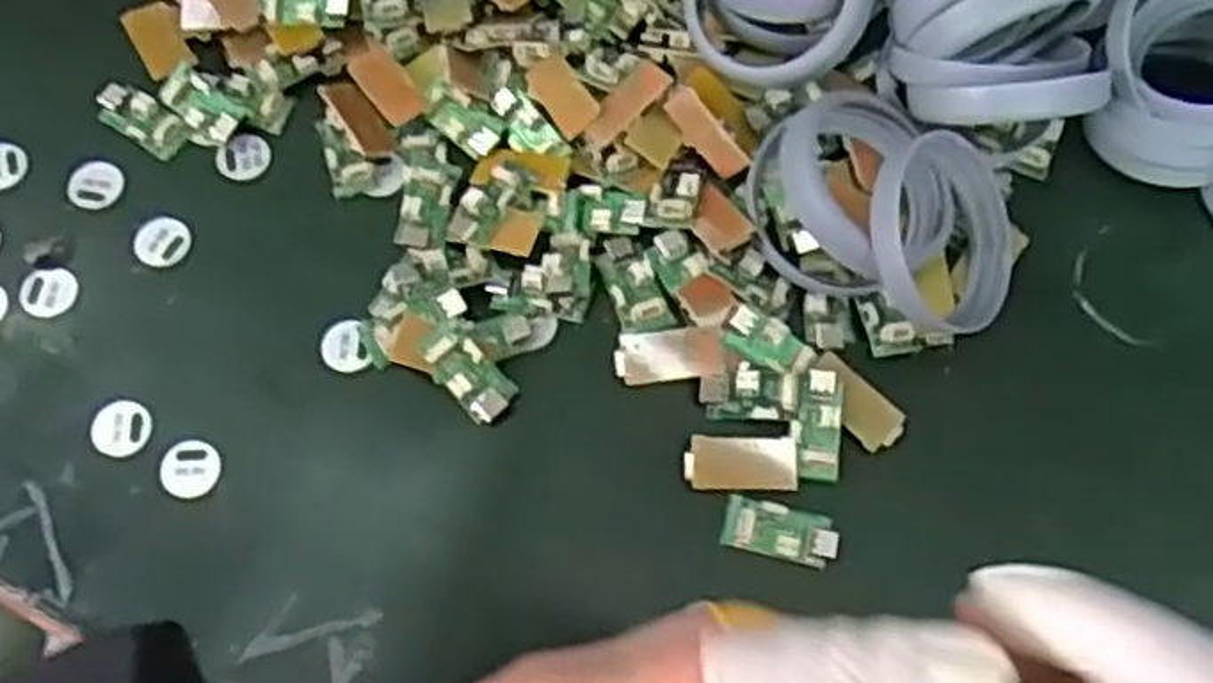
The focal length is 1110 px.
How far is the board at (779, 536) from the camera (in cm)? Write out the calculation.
Endpoints: (723, 517), (839, 546)
Actual span ≈ 3.4 cm
Apparent span = sqrt((839 - 723)^2 + (546 - 517)^2) = 120 px
Depth = focal length * actual span / apparent span = 1110 * 3.4 / 120 = 31.4 cm
